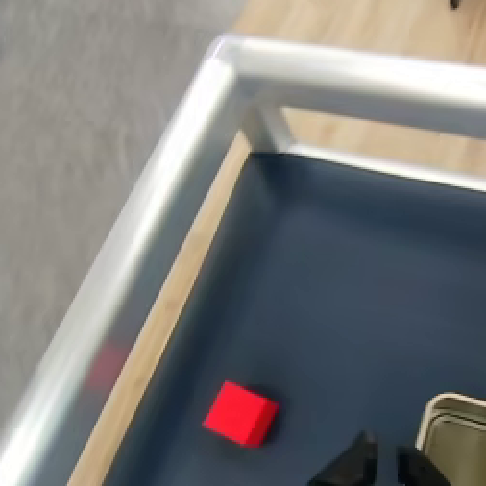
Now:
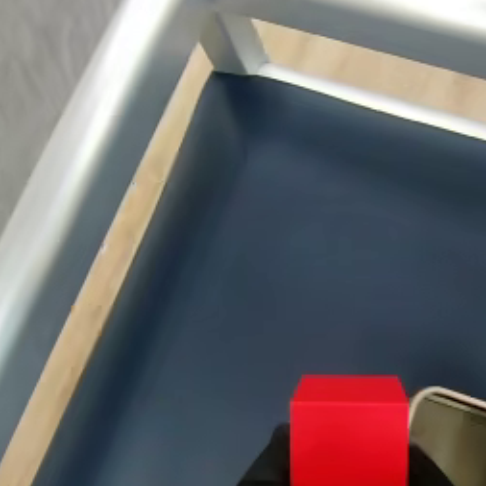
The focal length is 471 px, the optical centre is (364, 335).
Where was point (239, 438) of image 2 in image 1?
[275, 470]
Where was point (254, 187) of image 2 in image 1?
[287, 245]
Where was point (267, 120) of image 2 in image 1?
[298, 188]
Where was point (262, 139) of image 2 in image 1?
[293, 204]
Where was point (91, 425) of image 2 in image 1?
[142, 461]
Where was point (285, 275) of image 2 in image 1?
[315, 319]
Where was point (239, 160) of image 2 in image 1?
[273, 223]
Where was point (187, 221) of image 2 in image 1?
[229, 277]
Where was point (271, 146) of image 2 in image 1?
[301, 210]
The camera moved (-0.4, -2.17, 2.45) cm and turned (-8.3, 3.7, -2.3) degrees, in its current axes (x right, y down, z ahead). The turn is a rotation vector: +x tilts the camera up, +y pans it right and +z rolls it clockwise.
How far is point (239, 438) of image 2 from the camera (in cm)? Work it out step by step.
In image 1: (275, 470)
Lens distortion: small
Without the rotation = (275, 470) rotated by (8.3, -3.7, 2.3) degrees = (242, 396)
Shift in y = 396 − 438 = -42 px
Pixels from centre = 396 − 335 = 61 px
Depth = (focal length × move down − pixels from centre × move ahead) / shift = (471 × (-2.17) − 61 × 2.45) / (-42) = (-1022.07 − 149.45) / (-42) = -1171.52 / (-42) = 27.9 cm
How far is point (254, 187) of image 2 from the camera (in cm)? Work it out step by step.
In image 1: (287, 245)
Lens distortion: small
Without the rotation = (287, 245) rotated by (8.3, -3.7, 2.3) degrees = (257, 166)
Shift in y = 166 − 187 = -21 px
Pixels from centre = 166 − 335 = -169 px
Depth = (focal length × move down − pixels from centre × move ahead) / shift = (471 × (-2.17) − (-169) × 2.45) / (-21) = (-1022.07 − (-414.05)) / (-21) = -608.02 / (-21) = 29.0 cm
